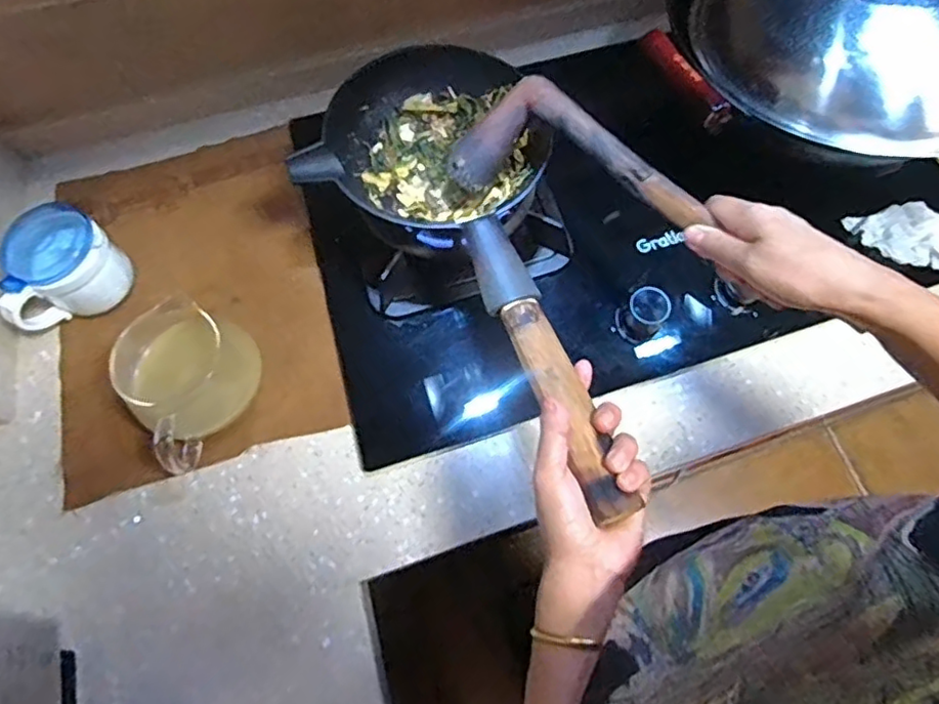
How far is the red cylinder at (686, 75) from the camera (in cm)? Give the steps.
Edges: (650, 31), (724, 126)
True size ≈ 11.3 cm
Size in pixels = √((724 − 650)² + (126 − 31)²) = 120 px
Focal length ≈ 620 px
Depth = focal length × true size ÷ size in pixels = 620 × 11.3 ÷ 120 = 58.4 cm
